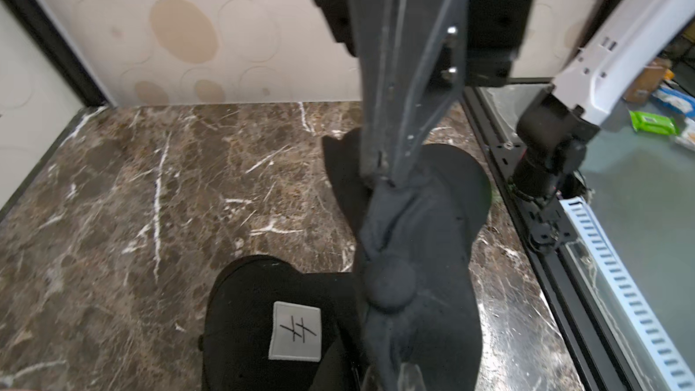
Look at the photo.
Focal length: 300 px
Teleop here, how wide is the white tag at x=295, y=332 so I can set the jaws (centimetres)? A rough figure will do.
~5 cm.
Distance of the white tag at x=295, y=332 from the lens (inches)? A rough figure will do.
~11 in.
